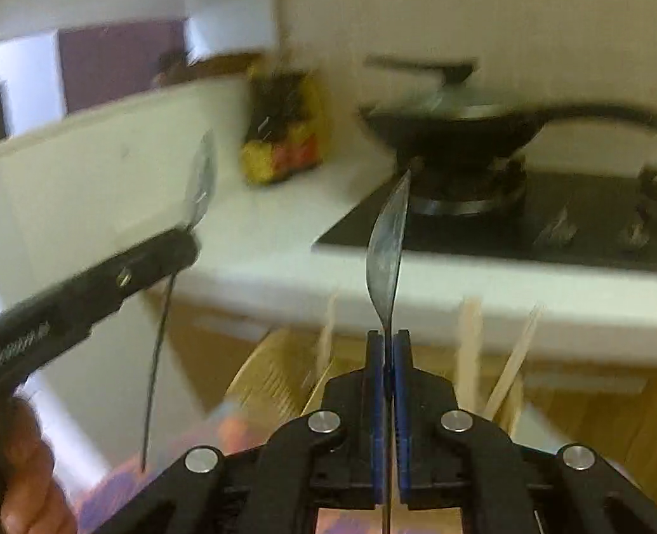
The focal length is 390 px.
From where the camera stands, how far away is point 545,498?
0.057m

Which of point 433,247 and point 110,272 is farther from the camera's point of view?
point 433,247

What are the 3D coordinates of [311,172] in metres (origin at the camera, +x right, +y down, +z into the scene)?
(-0.042, -0.222, 0.904)

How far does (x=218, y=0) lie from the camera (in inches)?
34.11

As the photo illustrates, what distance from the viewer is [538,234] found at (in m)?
0.442

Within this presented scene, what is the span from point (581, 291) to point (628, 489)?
0.347 m

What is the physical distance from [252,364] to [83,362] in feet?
1.500

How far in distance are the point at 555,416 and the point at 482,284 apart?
0.191 metres

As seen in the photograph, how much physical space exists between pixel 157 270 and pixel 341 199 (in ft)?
1.842

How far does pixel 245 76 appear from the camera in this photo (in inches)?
32.54

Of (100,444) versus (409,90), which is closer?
(100,444)

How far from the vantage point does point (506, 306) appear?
0.339 m

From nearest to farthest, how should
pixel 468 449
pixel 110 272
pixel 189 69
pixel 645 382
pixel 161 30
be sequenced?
1. pixel 468 449
2. pixel 110 272
3. pixel 645 382
4. pixel 189 69
5. pixel 161 30

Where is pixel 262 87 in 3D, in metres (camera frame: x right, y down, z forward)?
(-0.152, -0.380, 0.768)

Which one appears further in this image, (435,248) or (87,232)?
(87,232)

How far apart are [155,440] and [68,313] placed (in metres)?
0.735

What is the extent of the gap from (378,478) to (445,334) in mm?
327

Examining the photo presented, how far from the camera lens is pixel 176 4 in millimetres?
794

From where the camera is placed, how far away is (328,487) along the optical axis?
0.067 m

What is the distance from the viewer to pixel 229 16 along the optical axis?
0.918m

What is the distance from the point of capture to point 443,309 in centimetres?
36.4

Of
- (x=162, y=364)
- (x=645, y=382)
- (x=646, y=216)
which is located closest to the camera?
(x=645, y=382)

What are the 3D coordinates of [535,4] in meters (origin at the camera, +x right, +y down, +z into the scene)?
(0.417, -0.561, 0.603)
